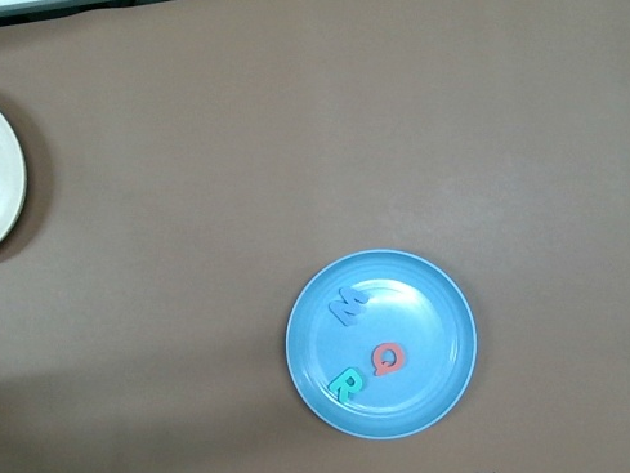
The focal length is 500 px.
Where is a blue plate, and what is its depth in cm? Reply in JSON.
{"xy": [380, 340], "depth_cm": 53.6}
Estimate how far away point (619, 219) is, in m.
0.533
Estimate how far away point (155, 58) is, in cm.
53.1
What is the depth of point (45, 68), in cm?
53.3
